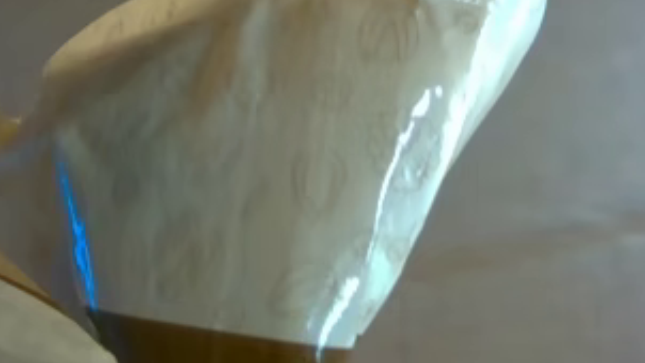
If I'm looking through this camera, how far away is the spot at pixel column 541, row 214 (inches)? No need to be exact.
10
What depth does the camera see the spot at pixel column 426, row 334 at (inches)? No need to be exact.
10
From the camera, how far is the spot at pixel column 509, row 199 (inches)? No need to be exact.
10
